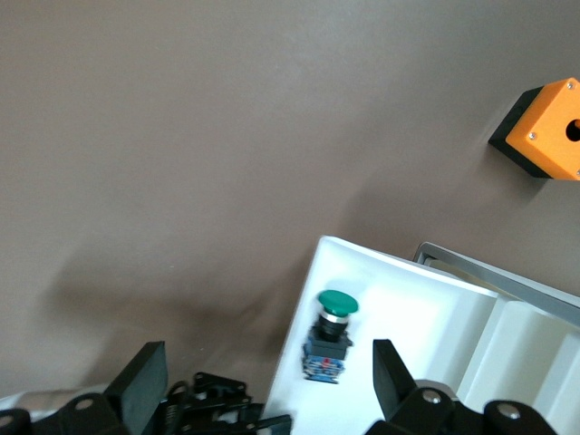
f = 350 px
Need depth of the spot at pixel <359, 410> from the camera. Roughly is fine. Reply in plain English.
The spot at pixel <359, 410> appears at a camera distance of 36 cm.
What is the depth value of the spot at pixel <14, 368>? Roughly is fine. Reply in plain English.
The estimated depth of the spot at pixel <14, 368> from the camera is 43 cm.
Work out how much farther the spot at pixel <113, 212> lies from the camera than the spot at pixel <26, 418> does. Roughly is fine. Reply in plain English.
The spot at pixel <113, 212> is farther from the camera than the spot at pixel <26, 418> by 30 cm.
